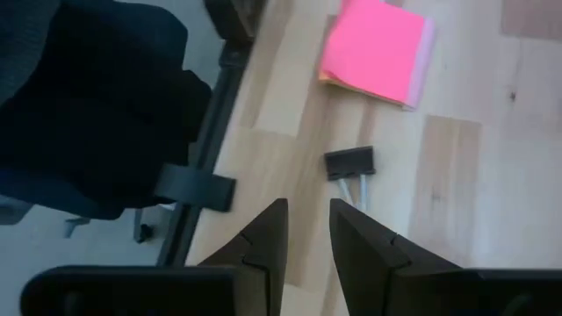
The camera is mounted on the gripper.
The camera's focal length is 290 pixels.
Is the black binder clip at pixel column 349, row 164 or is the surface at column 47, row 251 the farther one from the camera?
The surface at column 47, row 251
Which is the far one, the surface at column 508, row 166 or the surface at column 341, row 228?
The surface at column 508, row 166
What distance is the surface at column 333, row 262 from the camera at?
7.4 inches
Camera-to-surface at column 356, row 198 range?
7.7 inches
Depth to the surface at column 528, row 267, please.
6.8 inches
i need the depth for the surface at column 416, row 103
8.2 inches
